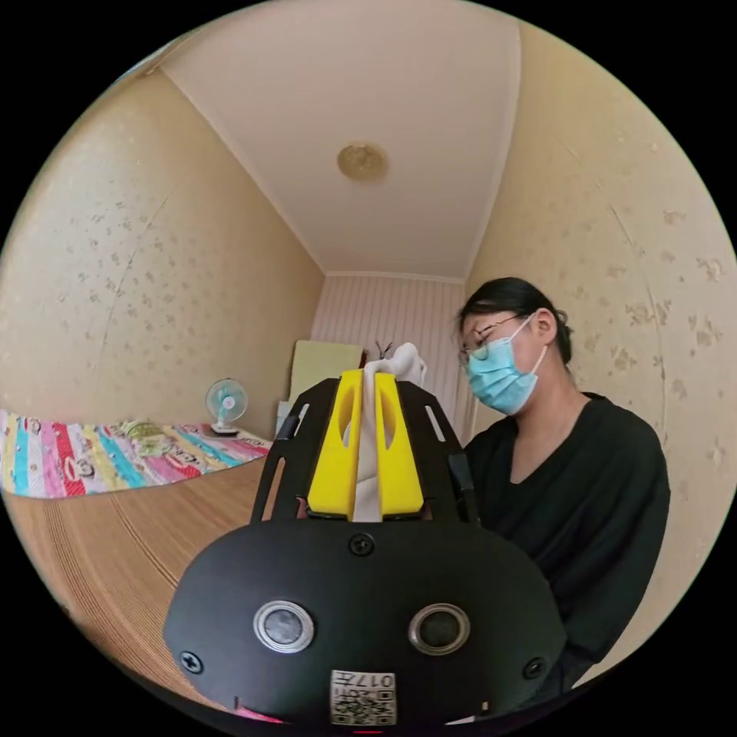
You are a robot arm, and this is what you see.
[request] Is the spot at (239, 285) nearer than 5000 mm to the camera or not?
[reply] Yes
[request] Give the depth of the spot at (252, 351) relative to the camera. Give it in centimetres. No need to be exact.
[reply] Roughly 232 cm from the viewpoint.
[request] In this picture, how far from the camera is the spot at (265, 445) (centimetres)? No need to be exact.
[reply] 177 cm, roughly.
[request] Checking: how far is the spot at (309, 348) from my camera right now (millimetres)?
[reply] 3150 mm, roughly.
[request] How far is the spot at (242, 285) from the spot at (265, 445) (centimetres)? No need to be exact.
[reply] ~175 cm
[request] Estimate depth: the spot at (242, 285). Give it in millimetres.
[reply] Roughly 2050 mm.
